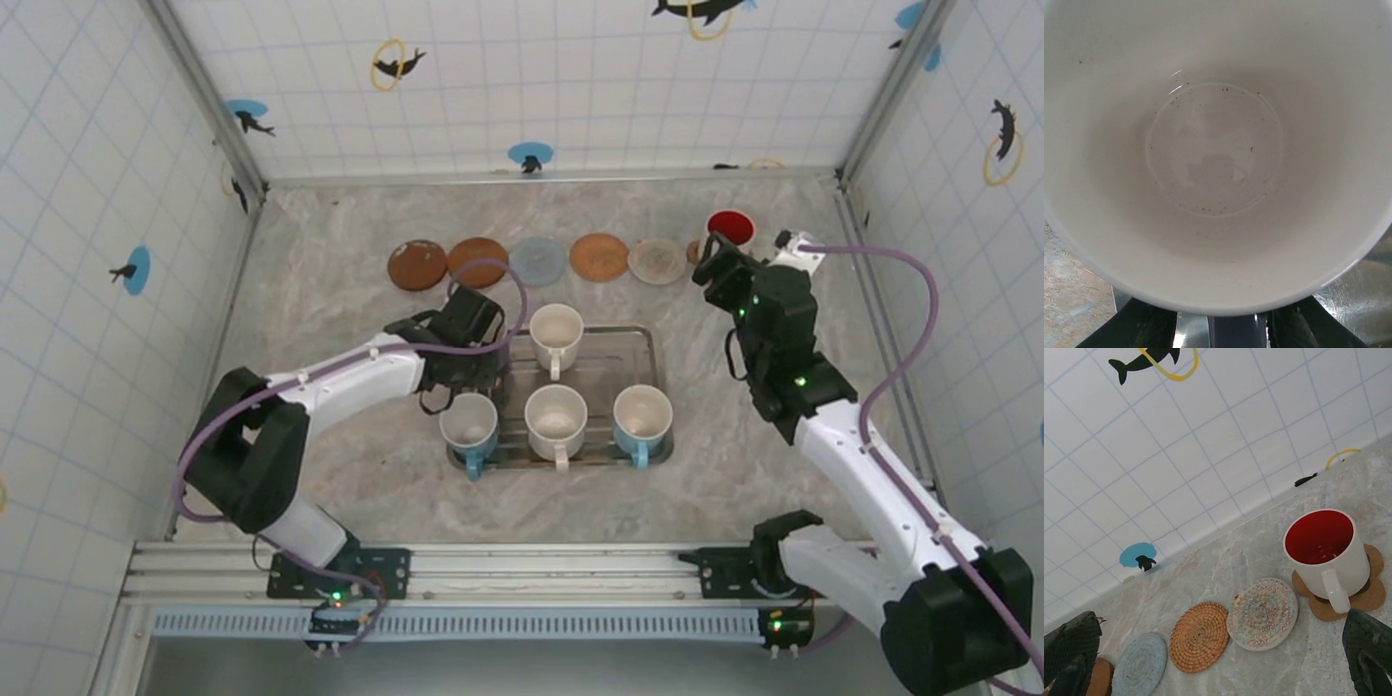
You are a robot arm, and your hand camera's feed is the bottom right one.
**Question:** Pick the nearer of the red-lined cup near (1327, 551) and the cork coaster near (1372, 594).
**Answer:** The cork coaster.

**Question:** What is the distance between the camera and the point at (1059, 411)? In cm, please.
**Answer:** 44.3 cm.

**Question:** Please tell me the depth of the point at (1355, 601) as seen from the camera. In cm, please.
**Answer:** 33.6 cm.

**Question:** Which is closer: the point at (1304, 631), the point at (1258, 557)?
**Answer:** The point at (1304, 631).

